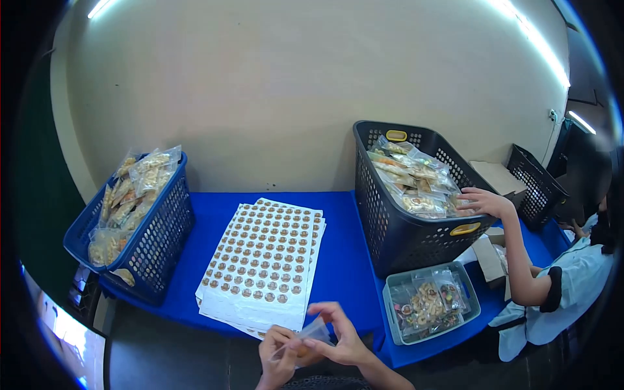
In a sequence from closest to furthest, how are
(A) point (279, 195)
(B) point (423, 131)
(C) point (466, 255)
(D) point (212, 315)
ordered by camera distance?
(D) point (212, 315), (C) point (466, 255), (B) point (423, 131), (A) point (279, 195)

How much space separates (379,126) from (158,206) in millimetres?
845

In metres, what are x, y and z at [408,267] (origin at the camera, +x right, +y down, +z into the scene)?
(0.267, 0.230, 0.506)

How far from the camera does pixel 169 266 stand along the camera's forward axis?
20.04 inches

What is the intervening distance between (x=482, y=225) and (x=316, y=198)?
70.8cm

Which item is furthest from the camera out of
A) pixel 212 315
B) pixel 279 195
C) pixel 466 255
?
pixel 279 195

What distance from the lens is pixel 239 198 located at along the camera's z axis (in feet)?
2.960

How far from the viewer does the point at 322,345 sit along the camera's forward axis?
0.205 m

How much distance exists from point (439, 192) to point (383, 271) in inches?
12.14

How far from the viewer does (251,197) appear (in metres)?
0.917

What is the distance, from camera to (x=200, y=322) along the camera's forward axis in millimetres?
441

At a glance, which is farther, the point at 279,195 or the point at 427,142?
the point at 279,195

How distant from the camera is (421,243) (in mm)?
409

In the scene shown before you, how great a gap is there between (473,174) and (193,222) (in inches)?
43.88

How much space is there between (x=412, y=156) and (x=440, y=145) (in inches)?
8.05

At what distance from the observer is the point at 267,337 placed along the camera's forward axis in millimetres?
210

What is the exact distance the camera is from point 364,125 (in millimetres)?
749

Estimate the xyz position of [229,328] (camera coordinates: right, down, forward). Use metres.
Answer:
(-0.260, 0.416, 0.446)

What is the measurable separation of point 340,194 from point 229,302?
67.3 centimetres

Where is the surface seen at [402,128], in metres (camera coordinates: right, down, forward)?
(0.364, -0.259, 0.771)

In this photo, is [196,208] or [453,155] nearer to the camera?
[453,155]

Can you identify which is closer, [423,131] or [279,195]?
[423,131]

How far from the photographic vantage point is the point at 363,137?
78.3cm
